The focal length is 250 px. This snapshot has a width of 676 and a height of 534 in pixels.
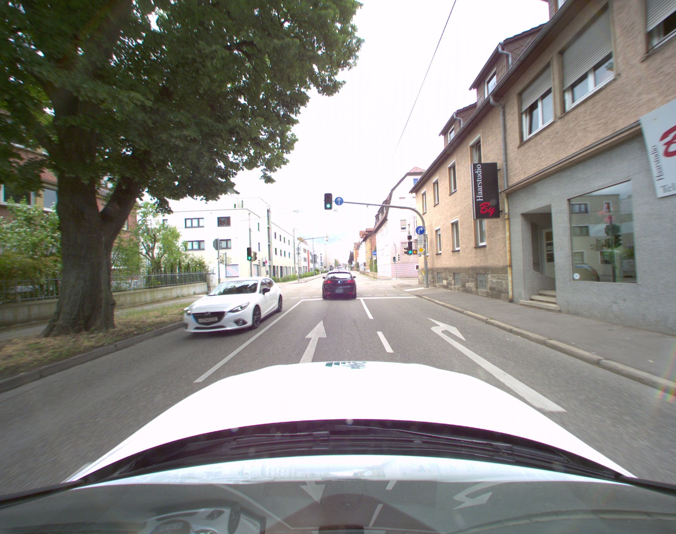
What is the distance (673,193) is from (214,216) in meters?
35.7

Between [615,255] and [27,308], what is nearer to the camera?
[615,255]

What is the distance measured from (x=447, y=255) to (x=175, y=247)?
1937cm

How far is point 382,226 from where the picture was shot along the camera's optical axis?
121 feet

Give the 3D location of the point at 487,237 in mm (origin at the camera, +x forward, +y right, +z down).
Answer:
(10125, 5809, -1114)

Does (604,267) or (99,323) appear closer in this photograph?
(99,323)

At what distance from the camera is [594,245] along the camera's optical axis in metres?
6.83

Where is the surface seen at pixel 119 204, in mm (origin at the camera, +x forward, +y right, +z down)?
(6668, -5878, -1595)

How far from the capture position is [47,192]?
5066 mm

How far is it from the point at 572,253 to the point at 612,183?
179 centimetres

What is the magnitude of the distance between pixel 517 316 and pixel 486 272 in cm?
379

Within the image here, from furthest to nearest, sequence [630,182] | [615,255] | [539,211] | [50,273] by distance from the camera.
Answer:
[50,273], [539,211], [615,255], [630,182]

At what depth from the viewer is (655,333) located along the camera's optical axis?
4603 mm

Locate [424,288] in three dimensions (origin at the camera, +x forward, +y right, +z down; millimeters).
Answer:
(16055, 5227, 1445)

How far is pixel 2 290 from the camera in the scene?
7.83 meters

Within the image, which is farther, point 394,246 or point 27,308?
point 394,246

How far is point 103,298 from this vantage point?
6135 mm

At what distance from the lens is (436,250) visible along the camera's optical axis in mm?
15937

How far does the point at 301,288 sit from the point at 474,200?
14494 mm

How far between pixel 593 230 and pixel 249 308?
8835mm

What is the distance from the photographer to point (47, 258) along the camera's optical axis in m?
8.31

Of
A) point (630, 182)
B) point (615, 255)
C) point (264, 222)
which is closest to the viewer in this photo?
point (630, 182)

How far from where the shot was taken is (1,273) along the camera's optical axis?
25.2 feet
